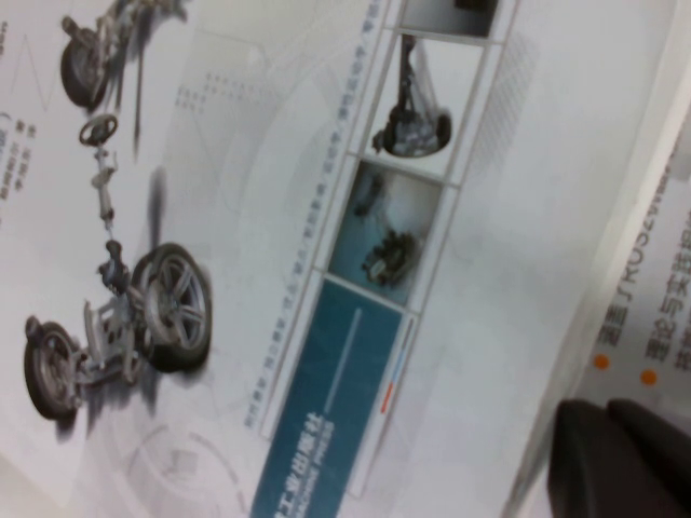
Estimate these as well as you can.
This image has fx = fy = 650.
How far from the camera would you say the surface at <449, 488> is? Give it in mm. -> 118 mm.
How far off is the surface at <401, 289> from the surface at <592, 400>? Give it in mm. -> 43 mm.
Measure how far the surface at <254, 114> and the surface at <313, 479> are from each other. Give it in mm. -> 77 mm.
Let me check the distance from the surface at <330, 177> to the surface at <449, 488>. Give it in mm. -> 63 mm.
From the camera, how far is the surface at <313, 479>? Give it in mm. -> 132 mm.
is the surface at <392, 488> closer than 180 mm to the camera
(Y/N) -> Y.
